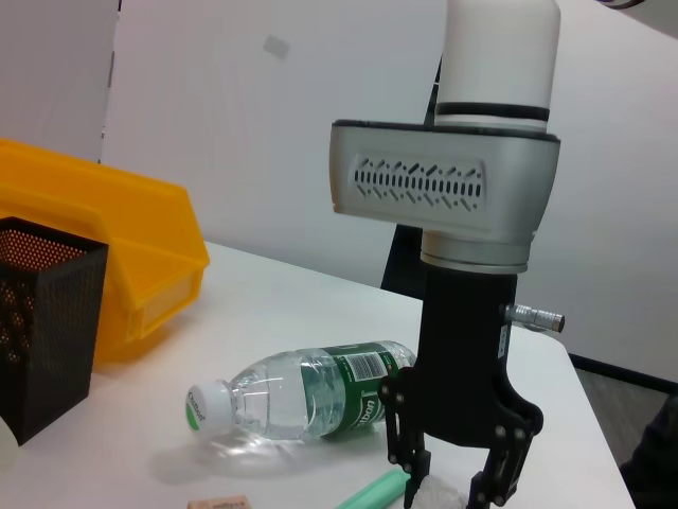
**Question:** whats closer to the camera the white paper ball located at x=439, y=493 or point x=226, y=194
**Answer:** white paper ball located at x=439, y=493

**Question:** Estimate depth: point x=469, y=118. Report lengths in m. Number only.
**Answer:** 0.285

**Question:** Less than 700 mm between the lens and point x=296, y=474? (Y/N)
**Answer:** Y

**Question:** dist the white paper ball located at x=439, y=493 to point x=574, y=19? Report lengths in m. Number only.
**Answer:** 2.148

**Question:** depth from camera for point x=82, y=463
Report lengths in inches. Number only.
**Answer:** 14.8

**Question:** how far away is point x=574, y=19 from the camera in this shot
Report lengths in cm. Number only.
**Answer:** 215.0

